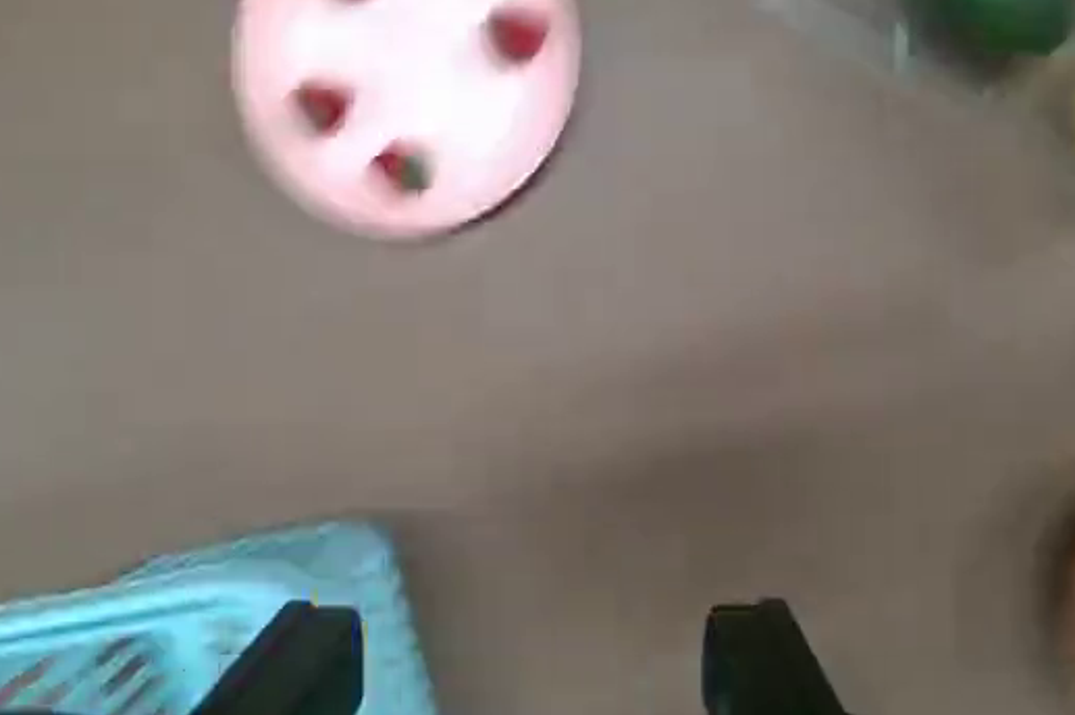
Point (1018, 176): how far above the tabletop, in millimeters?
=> Roughly 0 millimetres
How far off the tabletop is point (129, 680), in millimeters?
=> Roughly 50 millimetres
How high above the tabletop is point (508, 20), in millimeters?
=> Roughly 22 millimetres
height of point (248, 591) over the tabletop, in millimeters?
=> Roughly 178 millimetres
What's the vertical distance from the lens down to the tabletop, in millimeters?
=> Roughly 512 millimetres
